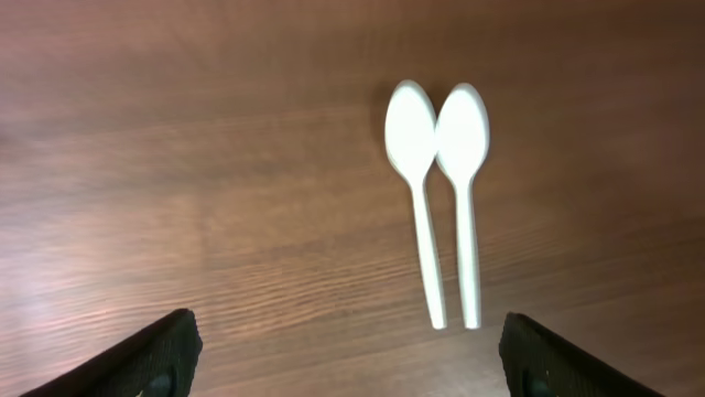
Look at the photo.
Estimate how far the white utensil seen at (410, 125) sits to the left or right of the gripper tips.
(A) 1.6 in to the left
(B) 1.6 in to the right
B
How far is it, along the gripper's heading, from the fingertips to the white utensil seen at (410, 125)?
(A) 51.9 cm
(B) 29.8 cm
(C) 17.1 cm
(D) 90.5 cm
C
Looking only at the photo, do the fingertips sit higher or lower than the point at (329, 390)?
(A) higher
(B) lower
A
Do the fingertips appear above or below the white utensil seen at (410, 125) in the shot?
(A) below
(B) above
A
